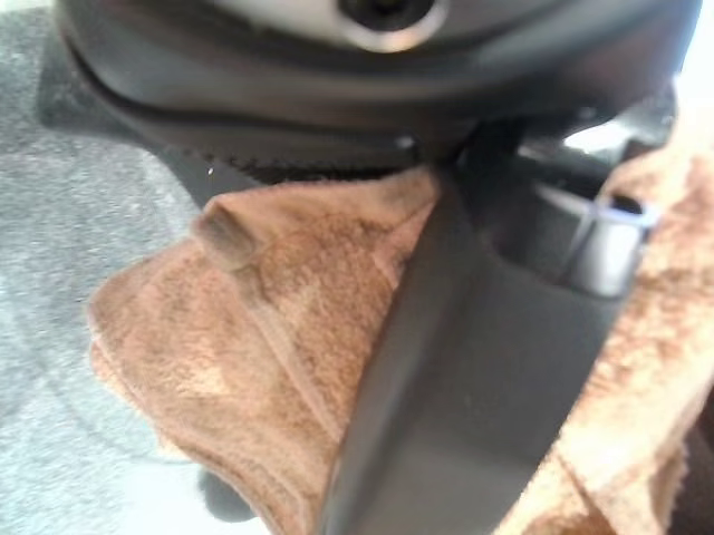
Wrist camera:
**As seen in the photo, which lies farther from the camera: the spot at (383, 470) or the spot at (320, 115)? Answer in a sentence.**
Of the spot at (383, 470) and the spot at (320, 115), the more remote from the camera is the spot at (383, 470).

**Looking at this photo, what's the depth of the spot at (407, 118)? No need to be exact. Answer in a sentence.**
The spot at (407, 118) appears at a camera distance of 6 centimetres.

**I need to know: is the spot at (227, 128) over 3.8 centimetres from the camera? Reply YES or NO.**
YES

**Compute the depth of the spot at (406, 435) in camera coordinates. No need to be exact. Tell me briefly.**
The scene depth at the spot at (406, 435) is 8 centimetres.

**From this vantage point, how far off is the spot at (280, 127)? No need to be exact. Answer in a sentence.**
In camera coordinates, the spot at (280, 127) has a depth of 7 centimetres.

**How much distance lies between the spot at (320, 115) and the spot at (280, 127), point to point? No need to be exact. Answer in a sentence.**
The distance separating the spot at (320, 115) and the spot at (280, 127) is roughly 1 centimetre.

